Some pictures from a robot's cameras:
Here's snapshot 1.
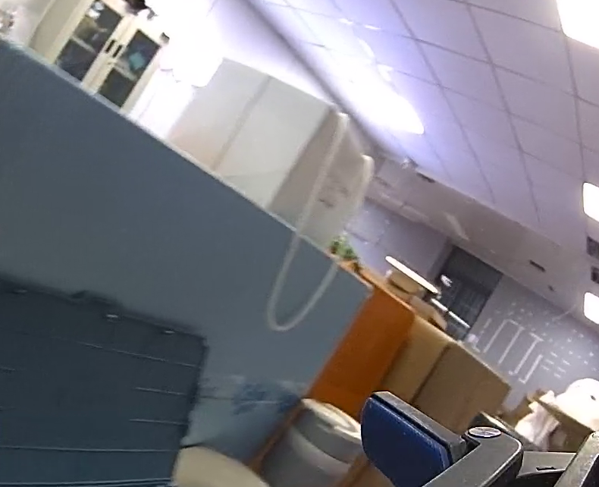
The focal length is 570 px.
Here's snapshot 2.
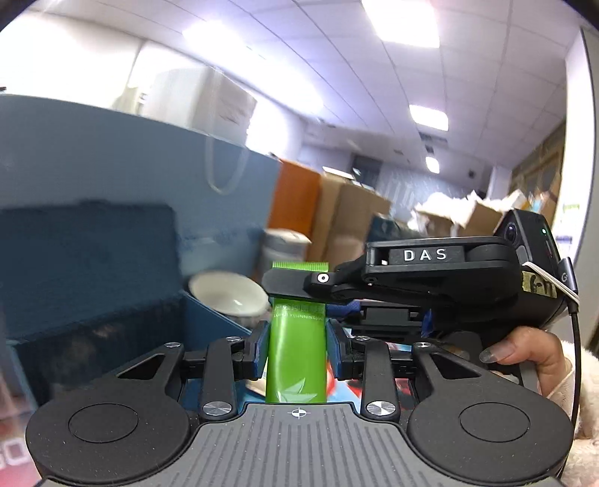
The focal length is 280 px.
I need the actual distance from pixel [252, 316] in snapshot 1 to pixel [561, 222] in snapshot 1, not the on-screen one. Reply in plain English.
My estimate is 5.376 meters.
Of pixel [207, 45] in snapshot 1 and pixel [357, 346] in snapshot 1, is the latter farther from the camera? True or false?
false
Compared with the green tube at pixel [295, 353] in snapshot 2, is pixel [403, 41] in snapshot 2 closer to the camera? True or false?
false
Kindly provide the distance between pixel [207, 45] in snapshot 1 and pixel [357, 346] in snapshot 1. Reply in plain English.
I get 4.175 meters.
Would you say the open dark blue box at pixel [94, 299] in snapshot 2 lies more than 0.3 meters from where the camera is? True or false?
false
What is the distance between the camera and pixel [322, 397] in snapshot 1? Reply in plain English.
I'd say 0.670 meters.
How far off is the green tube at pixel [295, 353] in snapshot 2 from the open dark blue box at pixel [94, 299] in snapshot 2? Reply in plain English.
Around 0.194 meters, point to point.
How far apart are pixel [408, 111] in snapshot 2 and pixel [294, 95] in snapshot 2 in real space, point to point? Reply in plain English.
Roughly 2.059 meters in a straight line.
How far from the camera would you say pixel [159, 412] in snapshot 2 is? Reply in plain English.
0.054 meters or so.
